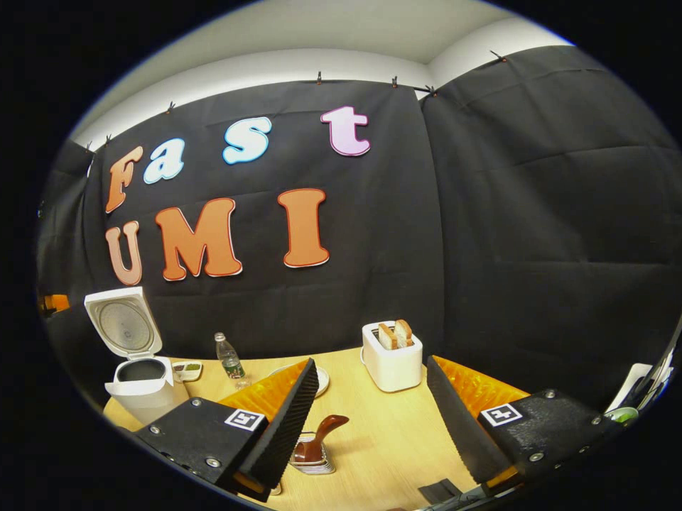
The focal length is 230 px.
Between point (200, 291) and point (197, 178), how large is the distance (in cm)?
48.6

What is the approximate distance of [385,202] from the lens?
0.824m

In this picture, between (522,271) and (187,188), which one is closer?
(522,271)

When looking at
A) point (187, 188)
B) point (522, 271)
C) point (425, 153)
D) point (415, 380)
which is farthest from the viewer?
point (425, 153)

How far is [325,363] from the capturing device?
2.291 ft

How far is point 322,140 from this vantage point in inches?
30.16

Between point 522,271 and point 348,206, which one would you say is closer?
point 522,271

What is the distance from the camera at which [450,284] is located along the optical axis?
2.768ft

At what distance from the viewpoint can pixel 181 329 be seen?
75.4cm

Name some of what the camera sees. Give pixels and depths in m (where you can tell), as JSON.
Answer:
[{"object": "wire chopstick holder", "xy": [312, 460]}, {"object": "tabletop", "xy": [373, 425], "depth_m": 0.360}, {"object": "white toaster", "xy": [393, 360], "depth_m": 0.467}, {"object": "water bottle", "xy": [229, 359]}, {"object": "rice cooker", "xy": [139, 394]}]

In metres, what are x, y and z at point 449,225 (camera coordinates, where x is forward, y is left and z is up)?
(0.845, -0.435, 0.142)

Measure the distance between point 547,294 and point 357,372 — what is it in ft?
2.128

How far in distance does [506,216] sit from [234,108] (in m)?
1.154

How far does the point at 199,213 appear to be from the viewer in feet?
2.361

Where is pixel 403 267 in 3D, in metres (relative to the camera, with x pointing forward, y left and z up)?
(0.854, -0.241, -0.054)

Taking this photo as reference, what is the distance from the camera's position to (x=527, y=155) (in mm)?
486

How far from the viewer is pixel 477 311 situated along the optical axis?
71.5cm

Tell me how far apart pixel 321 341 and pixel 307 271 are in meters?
0.320
